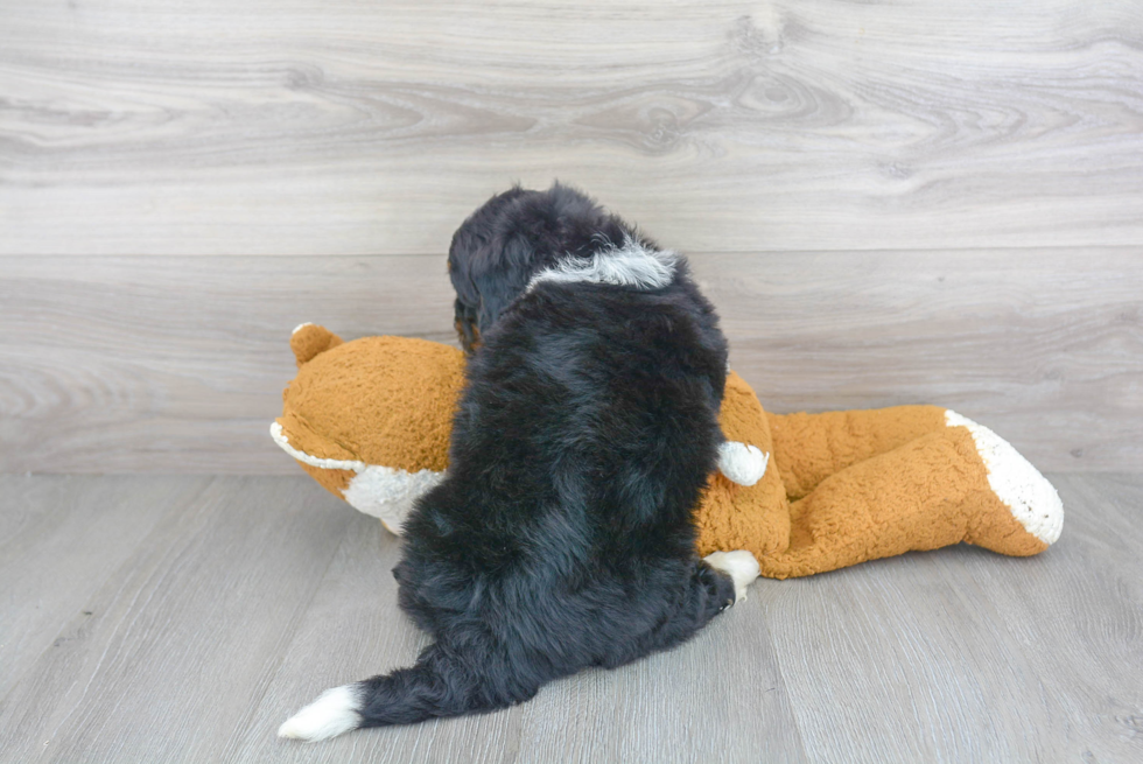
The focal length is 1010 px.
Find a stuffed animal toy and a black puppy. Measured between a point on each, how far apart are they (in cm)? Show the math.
Stuffed animal toy: at (772, 517), depth ~ 74.6 cm
Black puppy: at (559, 470), depth ~ 62.2 cm
Gap across the image ~ 16.2 cm
Depth gap = 74.6 - 62.2 = 12.4 cm
Straight-line distance = sqrt(gap across the image**2 + depth gap**2) = sqrt(16.2**2 + 12.4**2) = 20.4 cm
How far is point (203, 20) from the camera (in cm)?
81.2
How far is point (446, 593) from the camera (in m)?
0.627
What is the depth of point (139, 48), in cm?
82.0
